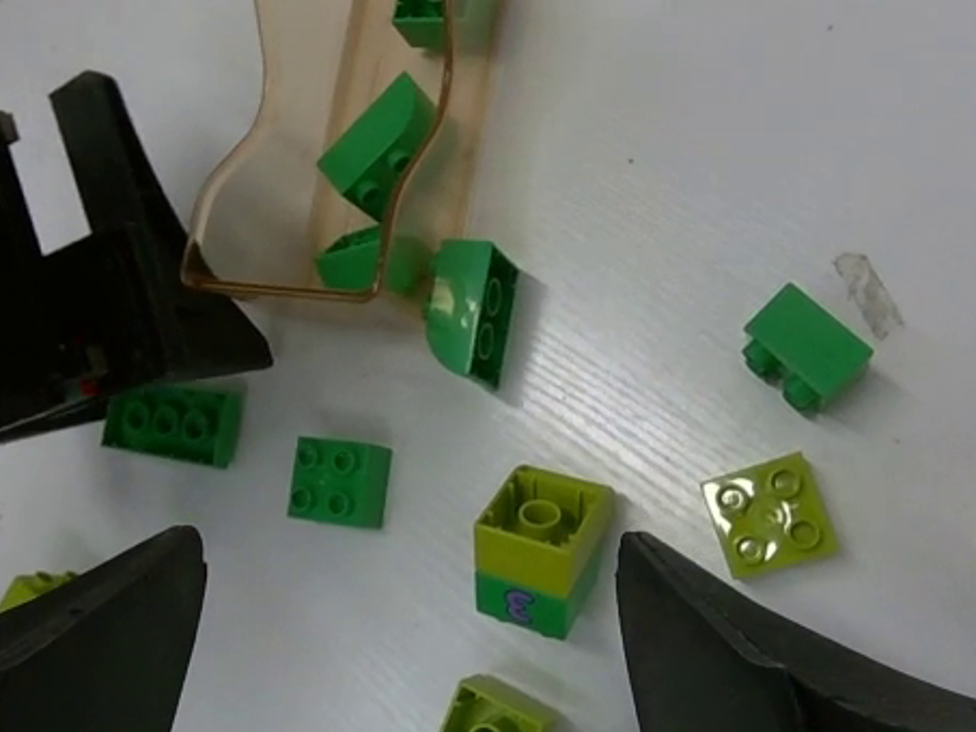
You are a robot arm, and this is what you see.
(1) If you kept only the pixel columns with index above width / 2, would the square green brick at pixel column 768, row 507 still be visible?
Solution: yes
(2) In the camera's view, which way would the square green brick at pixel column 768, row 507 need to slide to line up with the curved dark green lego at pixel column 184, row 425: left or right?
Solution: left
